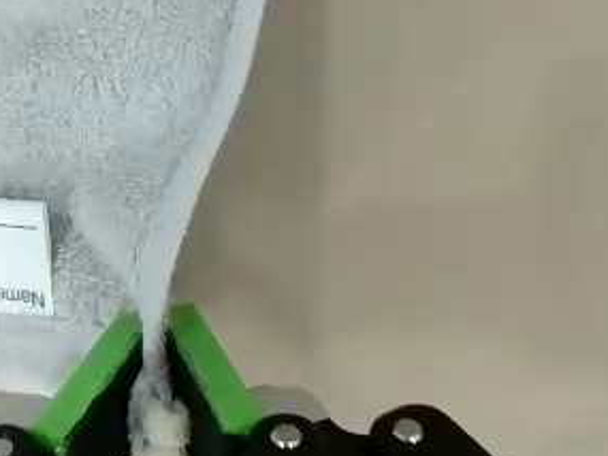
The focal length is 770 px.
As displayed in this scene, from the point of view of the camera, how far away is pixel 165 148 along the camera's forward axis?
17.2 cm

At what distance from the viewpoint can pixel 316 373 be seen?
0.675 ft

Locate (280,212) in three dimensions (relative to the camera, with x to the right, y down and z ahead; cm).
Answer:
(-0.5, -0.4, 18.4)

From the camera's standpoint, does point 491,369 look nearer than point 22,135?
No

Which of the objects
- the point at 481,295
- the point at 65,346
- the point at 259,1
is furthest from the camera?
the point at 481,295

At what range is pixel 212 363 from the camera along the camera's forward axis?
136 millimetres

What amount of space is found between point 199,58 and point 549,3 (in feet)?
0.28

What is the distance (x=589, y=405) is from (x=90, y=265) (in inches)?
6.26

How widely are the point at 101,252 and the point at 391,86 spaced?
0.257 ft

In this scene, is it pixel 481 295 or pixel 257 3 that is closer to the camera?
pixel 257 3

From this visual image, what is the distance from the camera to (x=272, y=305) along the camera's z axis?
0.20 meters

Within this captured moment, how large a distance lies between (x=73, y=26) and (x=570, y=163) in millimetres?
128

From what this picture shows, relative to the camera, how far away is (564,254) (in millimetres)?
206

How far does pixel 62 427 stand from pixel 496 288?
0.13 metres

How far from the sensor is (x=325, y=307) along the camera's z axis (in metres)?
0.20

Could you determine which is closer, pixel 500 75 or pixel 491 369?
pixel 500 75

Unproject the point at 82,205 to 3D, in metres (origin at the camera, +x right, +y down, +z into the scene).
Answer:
(-0.051, -0.005, 0.174)

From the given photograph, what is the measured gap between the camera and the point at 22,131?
0.538ft

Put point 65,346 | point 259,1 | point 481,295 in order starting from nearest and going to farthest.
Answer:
point 259,1, point 65,346, point 481,295

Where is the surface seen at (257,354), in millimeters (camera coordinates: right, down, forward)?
(-12, 33, 200)

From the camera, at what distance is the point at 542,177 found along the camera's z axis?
19.5 centimetres

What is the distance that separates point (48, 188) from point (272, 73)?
0.06 meters

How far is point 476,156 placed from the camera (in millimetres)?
189
